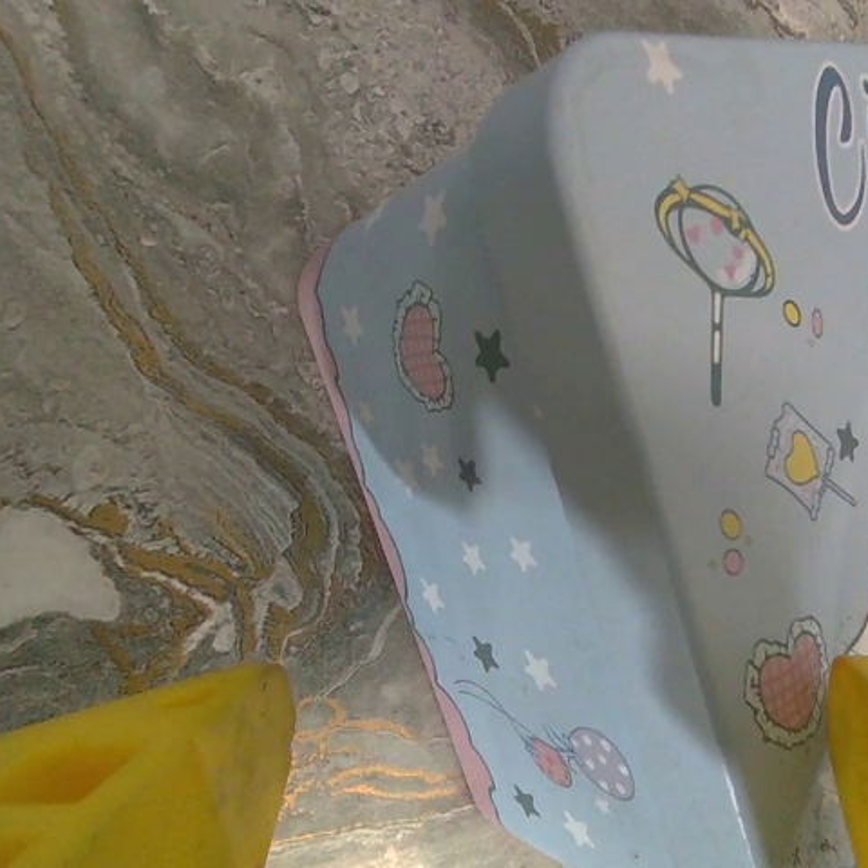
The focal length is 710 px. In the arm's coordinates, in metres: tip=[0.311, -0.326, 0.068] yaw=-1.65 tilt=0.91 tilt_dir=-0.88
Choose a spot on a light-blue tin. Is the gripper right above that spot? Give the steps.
Light-blue tin: pixel (679, 362)
Where the gripper would land: (543, 697)
Error right in the image ≈ -0.005 m (measured in the arm's xy plane; from this camera angle, the point appears right of the landing spot)
Error up in the image ≈ 0.039 m
Image right, in the arm's axes = (cos(yaw), sin(yaw)) = (cos(-1.65), sin(-1.65)) = (-0.079, -0.997)
Image up, in the arm's axes = (-sin(yaw), cos(yaw)) = (0.997, -0.079)
Move = error right * image right + error up * image up = -0.005 * (-0.079, -0.997) + 0.039 * (0.997, -0.079) = (0.039, 0.002) m
Goal = tip + move = (0.311, -0.326) + (0.039, 0.002) = (0.350, -0.324) m
Length of the move = sqrt(0.039^2 + 0.002^2) = 0.039 m
Lined up (within 0.02 m)? 0.039 >= 0.02, so no
